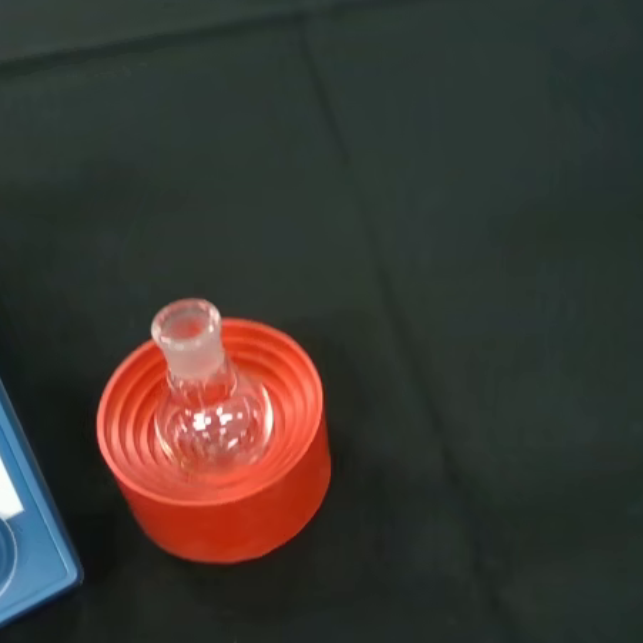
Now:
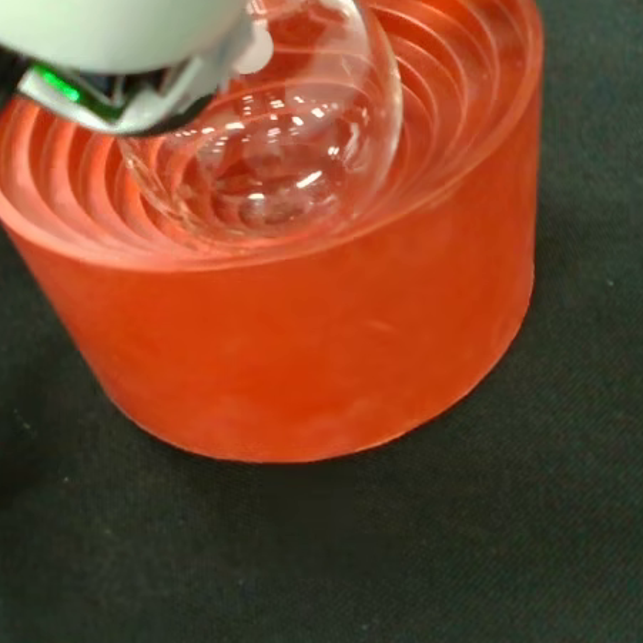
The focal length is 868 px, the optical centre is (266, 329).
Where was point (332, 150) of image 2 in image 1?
[241, 432]
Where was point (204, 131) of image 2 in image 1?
[190, 432]
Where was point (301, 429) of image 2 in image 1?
[228, 551]
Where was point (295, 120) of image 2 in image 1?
[228, 422]
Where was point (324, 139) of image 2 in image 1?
[237, 429]
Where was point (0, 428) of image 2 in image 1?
[91, 542]
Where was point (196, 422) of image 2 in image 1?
[184, 547]
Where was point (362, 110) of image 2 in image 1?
[255, 419]
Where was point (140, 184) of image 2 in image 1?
[162, 446]
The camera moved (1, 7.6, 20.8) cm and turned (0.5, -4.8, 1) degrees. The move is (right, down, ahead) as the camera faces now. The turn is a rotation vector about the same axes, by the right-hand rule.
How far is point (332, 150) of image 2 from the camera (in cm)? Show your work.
Same point in image 1: (241, 432)
Lens distortion: small
With the camera's turn undone = (241, 432) rotated by (-0.5, 4.8, -1) degrees = (316, 440)
Disparity in y = 440 - 150 = 290 px
Pixels from centre = 440 - 329 = 111 px
Depth = (focal length · move down - pixels from centre · move ahead) / disparity = (868 · 7.6 - 111 · 20.8) / 290 = (6596.8 - 2308.8) / 290 = 4288 / 290 = 14.8 cm
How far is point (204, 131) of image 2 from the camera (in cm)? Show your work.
Same point in image 1: (190, 432)
Lens distortion: small
With the camera's turn undone = (190, 432) rotated by (-0.5, 4.8, -1) degrees = (265, 440)
Disparity in y = 440 - 131 = 309 px
Pixels from centre = 440 - 329 = 111 px
Depth = (focal length · move down - pixels from centre · move ahead) / disparity = (868 · 7.6 - 111 · 20.8) / 309 = (6596.8 - 2308.8) / 309 = 4288 / 309 = 13.9 cm
